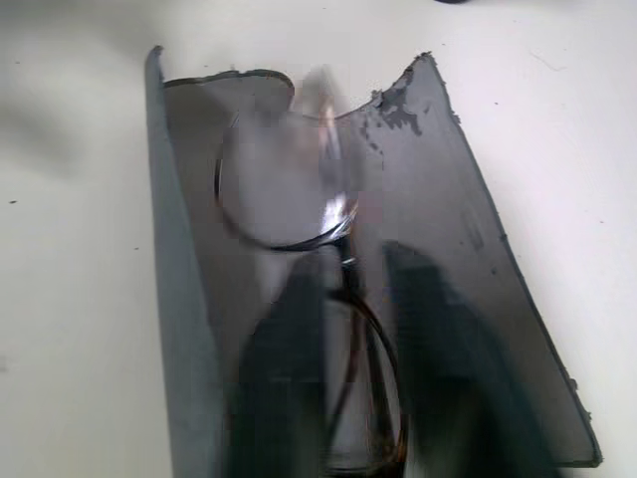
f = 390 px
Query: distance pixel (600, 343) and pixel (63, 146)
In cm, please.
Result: approx. 22.6 cm
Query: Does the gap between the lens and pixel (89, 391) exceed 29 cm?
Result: no
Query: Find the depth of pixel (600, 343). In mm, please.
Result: approx. 157 mm
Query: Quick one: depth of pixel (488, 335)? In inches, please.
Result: approx. 2.8 in
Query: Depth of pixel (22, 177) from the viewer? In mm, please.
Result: approx. 142 mm
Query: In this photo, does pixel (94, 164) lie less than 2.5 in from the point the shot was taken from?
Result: no
